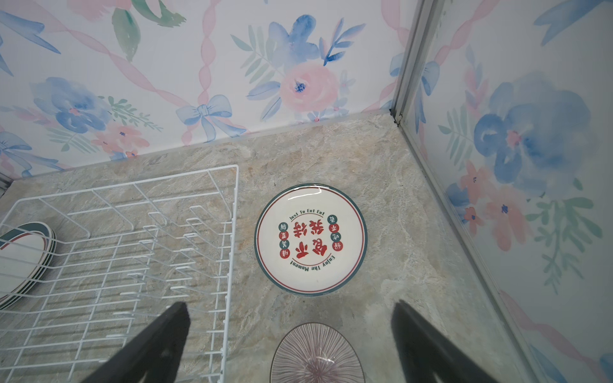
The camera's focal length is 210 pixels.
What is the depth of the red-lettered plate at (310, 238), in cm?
36.8
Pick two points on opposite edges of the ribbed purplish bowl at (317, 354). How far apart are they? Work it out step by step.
Physical size ≈ 10.4 cm
Edge pixels: (275, 352), (355, 352)
Apparent size = 355 - 275 = 80 px
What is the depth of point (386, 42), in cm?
46.3
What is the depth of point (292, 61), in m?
0.480
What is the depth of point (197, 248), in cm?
43.1
